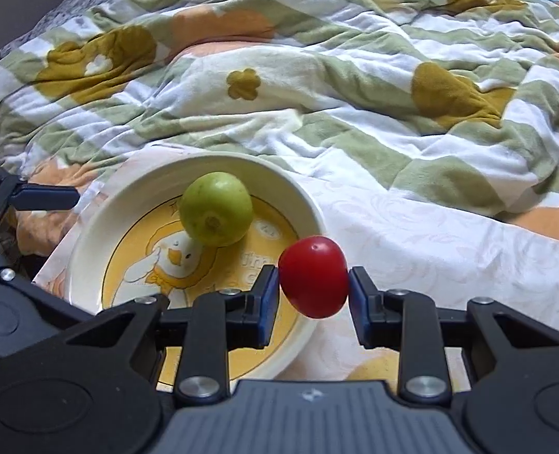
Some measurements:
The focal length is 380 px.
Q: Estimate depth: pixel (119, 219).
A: roughly 29.7 centimetres
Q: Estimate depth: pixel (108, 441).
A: roughly 4.5 centimetres
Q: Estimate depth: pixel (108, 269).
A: roughly 28.5 centimetres
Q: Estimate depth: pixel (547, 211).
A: roughly 42.2 centimetres
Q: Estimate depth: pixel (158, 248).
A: roughly 29.2 centimetres
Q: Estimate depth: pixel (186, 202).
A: roughly 25.8 centimetres
